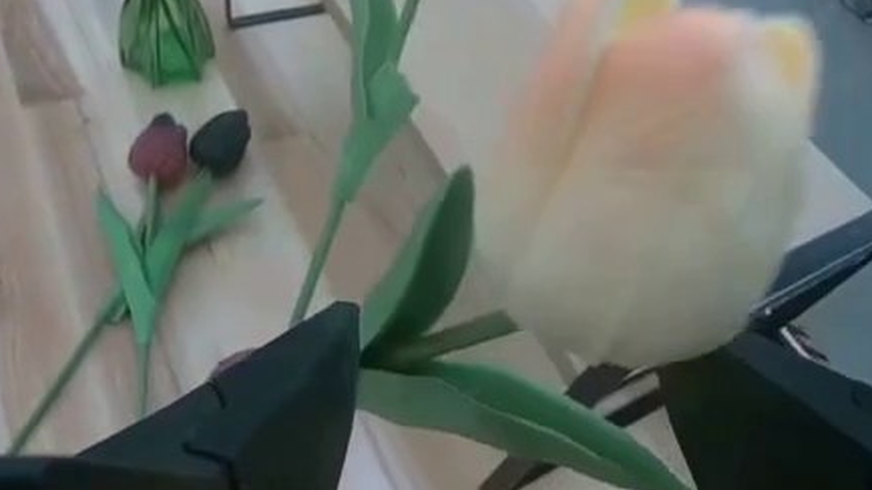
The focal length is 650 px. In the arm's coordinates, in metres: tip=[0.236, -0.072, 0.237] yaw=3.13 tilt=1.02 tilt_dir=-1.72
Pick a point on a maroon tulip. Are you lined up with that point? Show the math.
Maroon tulip: pixel (159, 149)
Where the gripper would land if lowered straight down: (508, 321)
Error right in the picture ~ -0.142 m
Error up in the picture ~ 0.219 m
Picture right, in the arm's axes = (cos(yaw), sin(yaw)) = (cos(3.13), sin(3.13)) = (-1.000, 0.012)
Picture up, in the arm's axes = (-sin(yaw), cos(yaw)) = (-0.012, -1.000)
Move = error right * picture right + error up * picture up = -0.142 * (-1.000, 0.012) + 0.219 * (-0.012, -1.000) = (0.139, -0.221) m
Target = tip + move = (0.236, -0.072) + (0.139, -0.221) = (0.375, -0.293) m
Length of the move = sqrt(0.139**2 + (-0.221)**2) = 0.261 m
Lined up (within 0.02 m)? 0.261 >= 0.02, so no
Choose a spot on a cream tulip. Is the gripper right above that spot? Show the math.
Cream tulip: pixel (656, 171)
Where the gripper would land if lowered straight down: (508, 321)
Error right in the picture ~ 0.003 m
Error up in the picture ~ -0.005 m (as if seen from straight overhead; perspective puts the point's pixel above the landing spot)
Picture right, in the arm's axes = (cos(yaw), sin(yaw)) = (cos(3.13), sin(3.13)) = (-1.000, 0.012)
Picture up, in the arm's axes = (-sin(yaw), cos(yaw)) = (-0.012, -1.000)
Move = error right * picture right + error up * picture up = 0.003 * (-1.000, 0.012) + (-0.005) * (-0.012, -1.000) = (-0.003, 0.005) m
Target = tip + move = (0.236, -0.072) + (-0.003, 0.005) = (0.233, -0.067) m
Length of the move = sqrt((-0.003)**2 + 0.005**2) = 0.006 m
Lined up (within 0.02 m)? 0.006 < 0.02, so yes
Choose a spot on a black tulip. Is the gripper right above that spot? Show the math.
Black tulip: pixel (220, 141)
Where the gripper would land if lowered straight down: (508, 321)
Error right in the picture ~ -0.109 m
Error up in the picture ~ 0.233 m
Picture right, in the arm's axes = (cos(yaw), sin(yaw)) = (cos(3.13), sin(3.13)) = (-1.000, 0.012)
Picture up, in the arm's axes = (-sin(yaw), cos(yaw)) = (-0.012, -1.000)
Move = error right * picture right + error up * picture up = -0.109 * (-1.000, 0.012) + 0.233 * (-0.012, -1.000) = (0.106, -0.234) m
Target = tip + move = (0.236, -0.072) + (0.106, -0.234) = (0.342, -0.306) m
Length of the move = sqrt(0.106**2 + (-0.234)**2) = 0.257 m
Lined up (within 0.02 m)? 0.257 >= 0.02, so no
